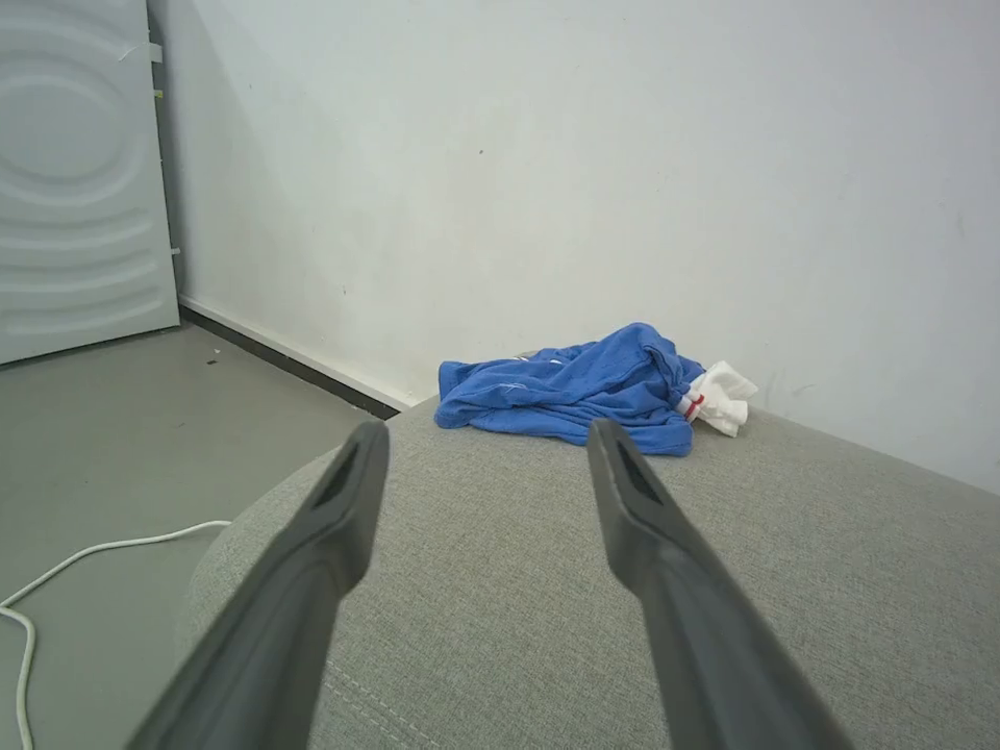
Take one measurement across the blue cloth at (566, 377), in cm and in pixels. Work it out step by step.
Physical size: about 22.8 cm
Edges: (444, 362), (685, 393)
Size in the image = sqrt((685 - 444)^2 + (393 - 362)^2) = 243 px
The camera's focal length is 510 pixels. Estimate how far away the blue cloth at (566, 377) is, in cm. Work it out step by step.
Distance = focal length * physical size / size in the image = 510 * 22.8 / 243 = 47.9 cm
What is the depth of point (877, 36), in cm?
52.2
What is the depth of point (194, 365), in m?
1.340
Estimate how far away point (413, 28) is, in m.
0.826
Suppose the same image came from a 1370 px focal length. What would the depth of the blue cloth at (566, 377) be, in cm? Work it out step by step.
Distance = focal length * physical size / size in the image = 1370 * 22.8 / 243 = 128.5 cm
